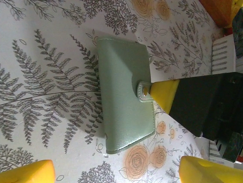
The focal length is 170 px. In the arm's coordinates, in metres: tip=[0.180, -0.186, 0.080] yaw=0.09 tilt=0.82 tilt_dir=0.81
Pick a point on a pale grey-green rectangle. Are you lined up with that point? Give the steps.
Pale grey-green rectangle: at (125, 95)
Going straight down, the gripper lands at: (67, 147)
Gap right in the image ≈ 0.046 m
Gap up in the image ≈ 0.045 m
Image right, in the arm's axes = (cos(yaw), sin(yaw)) = (cos(0.09), sin(0.09)) = (0.996, 0.090)
Image up, in the arm's axes = (-sin(yaw), cos(yaw)) = (-0.090, 0.996)
Move = gap right × image right + gap up × image up = 0.046 × (0.996, 0.090) + 0.045 × (-0.090, 0.996) = (0.042, 0.049) m
Goal = tip + move = (0.180, -0.186) + (0.042, 0.049) = (0.222, -0.137) m
Length of the move = √(0.042² + 0.049²) = 0.065 m
Lined up (within 0.02 m)? 0.065 ≥ 0.02, so no
